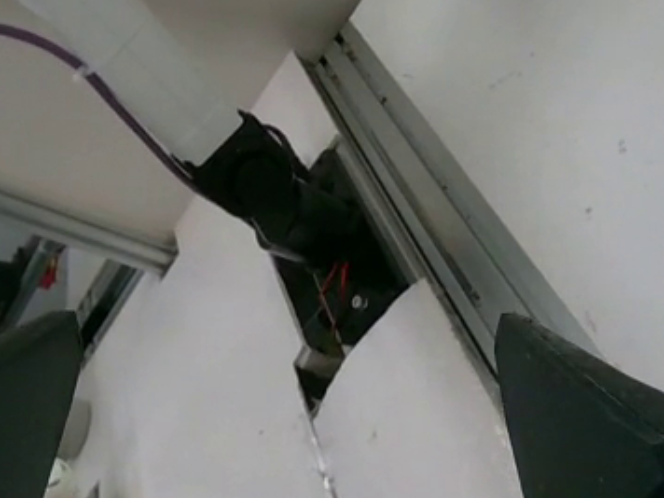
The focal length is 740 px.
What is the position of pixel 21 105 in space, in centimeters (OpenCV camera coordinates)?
(-32.2, -14.9, 74.3)

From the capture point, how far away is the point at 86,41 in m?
0.443

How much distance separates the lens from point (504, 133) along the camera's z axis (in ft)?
1.655

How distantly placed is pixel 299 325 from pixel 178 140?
0.211 meters

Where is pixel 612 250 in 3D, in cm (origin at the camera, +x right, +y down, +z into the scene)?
(15.3, 0.1, 40.3)

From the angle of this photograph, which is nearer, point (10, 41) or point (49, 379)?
point (49, 379)

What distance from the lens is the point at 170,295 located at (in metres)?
0.886

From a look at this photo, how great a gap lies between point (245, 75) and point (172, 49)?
1.168 feet

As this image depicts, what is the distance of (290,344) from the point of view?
63.3 cm

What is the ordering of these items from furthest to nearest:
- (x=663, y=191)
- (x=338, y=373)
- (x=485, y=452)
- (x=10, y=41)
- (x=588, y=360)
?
(x=10, y=41) > (x=338, y=373) > (x=485, y=452) > (x=663, y=191) > (x=588, y=360)

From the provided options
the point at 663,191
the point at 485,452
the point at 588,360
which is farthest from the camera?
the point at 485,452

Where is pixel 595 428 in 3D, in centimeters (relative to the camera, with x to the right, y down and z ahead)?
(3.5, 2.4, 9.8)

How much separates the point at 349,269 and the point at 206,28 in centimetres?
35.3

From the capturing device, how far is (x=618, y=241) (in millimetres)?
402

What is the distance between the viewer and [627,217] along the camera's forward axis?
0.402 metres

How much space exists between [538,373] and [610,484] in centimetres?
3.1

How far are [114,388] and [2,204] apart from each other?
28.3 centimetres

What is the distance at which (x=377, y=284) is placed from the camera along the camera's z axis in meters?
0.548

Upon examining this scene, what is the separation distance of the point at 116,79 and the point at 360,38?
1.095 ft

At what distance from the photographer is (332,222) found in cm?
57.0

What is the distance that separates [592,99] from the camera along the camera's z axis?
45.0 cm

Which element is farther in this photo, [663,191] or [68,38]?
[68,38]

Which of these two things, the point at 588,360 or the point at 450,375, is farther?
the point at 450,375
